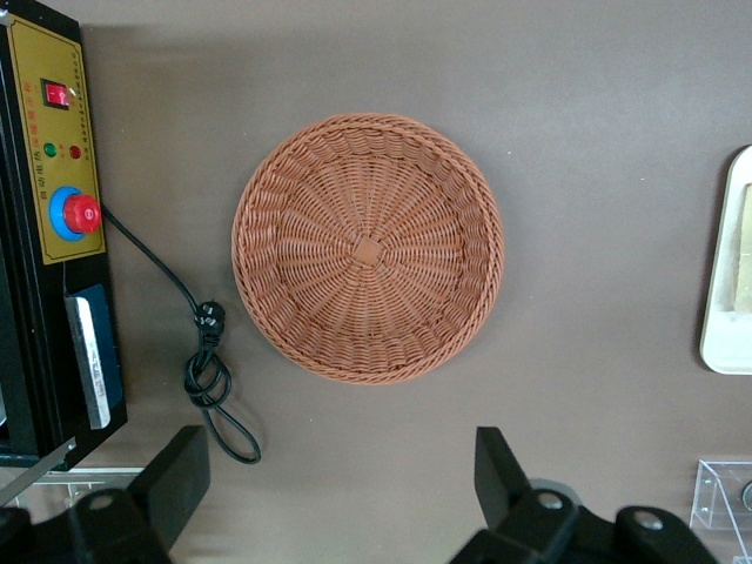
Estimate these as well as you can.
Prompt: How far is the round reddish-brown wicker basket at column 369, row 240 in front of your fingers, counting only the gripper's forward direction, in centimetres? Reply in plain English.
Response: The gripper's remaining advance to be level with the round reddish-brown wicker basket at column 369, row 240 is 37.1 centimetres.

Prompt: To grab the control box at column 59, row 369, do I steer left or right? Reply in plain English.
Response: To center on the control box at column 59, row 369, the arm must translate left.

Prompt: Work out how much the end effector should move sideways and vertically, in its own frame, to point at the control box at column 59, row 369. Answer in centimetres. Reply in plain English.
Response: Aligning the claw with the control box at column 59, row 369 in the gripper's own frame takes 32.0 centimetres left and 8.3 centimetres down.

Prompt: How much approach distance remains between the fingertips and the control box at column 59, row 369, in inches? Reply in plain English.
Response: The approach depth from the fingertips to the control box at column 59, row 369 is about 11.9 inches.

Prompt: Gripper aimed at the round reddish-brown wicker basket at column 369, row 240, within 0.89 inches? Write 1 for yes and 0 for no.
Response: 0

